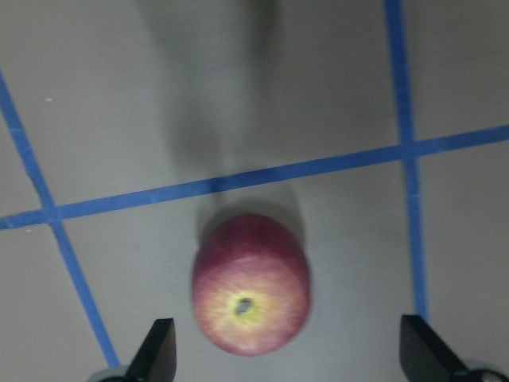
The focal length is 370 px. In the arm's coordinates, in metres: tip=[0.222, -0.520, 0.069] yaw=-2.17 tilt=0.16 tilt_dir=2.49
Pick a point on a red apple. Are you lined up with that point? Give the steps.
Red apple: at (251, 298)
Where the gripper would land: (280, 278)
Gap right in the image ≈ -0.015 m
Gap up in the image ≈ -0.009 m
Image right, in the arm's axes = (cos(yaw), sin(yaw)) = (cos(-2.17), sin(-2.17)) = (-0.564, -0.826)
Image up, in the arm's axes = (-sin(yaw), cos(yaw)) = (0.826, -0.564)
Move = gap right × image right + gap up × image up = -0.015 × (-0.564, -0.826) + (-0.009) × (0.826, -0.564) = (0.001, 0.017) m
Target = tip + move = (0.222, -0.520) + (0.001, 0.017) = (0.223, -0.503) m
Distance to move = √(0.001² + 0.017²) = 0.017 m
Lined up (within 0.02 m)? 0.017 < 0.02, so yes
